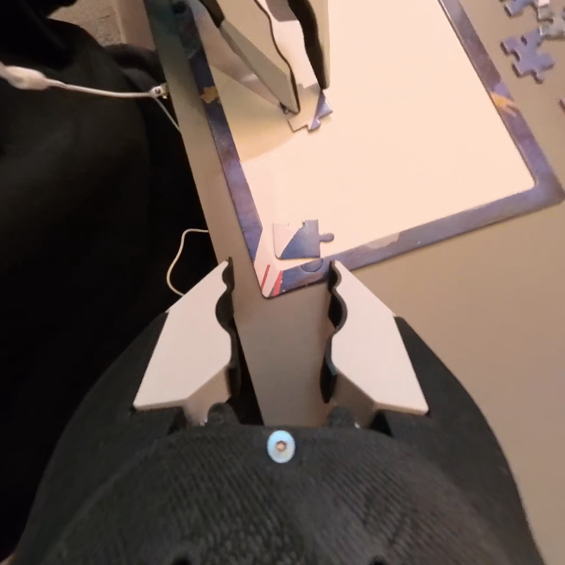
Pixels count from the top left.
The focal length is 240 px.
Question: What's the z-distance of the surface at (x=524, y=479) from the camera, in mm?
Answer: 137

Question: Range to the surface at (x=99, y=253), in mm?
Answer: 155

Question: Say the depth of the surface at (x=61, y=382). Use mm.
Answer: 152

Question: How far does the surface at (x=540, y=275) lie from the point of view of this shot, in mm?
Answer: 154

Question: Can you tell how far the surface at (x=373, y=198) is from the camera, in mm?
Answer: 168

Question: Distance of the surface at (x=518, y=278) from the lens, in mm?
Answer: 155

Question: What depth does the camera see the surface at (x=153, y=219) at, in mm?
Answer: 177

